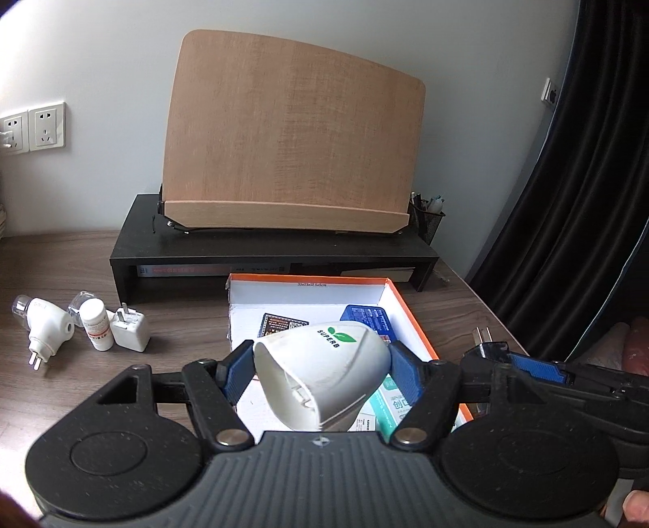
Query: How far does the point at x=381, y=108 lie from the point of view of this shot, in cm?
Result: 41.0
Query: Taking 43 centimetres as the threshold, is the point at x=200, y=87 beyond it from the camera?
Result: no
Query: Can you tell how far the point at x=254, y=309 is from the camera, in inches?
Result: 15.5
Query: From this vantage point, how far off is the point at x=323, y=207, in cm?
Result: 42.8
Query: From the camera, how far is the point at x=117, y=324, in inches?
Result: 10.5
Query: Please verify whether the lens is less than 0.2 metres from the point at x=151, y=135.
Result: no
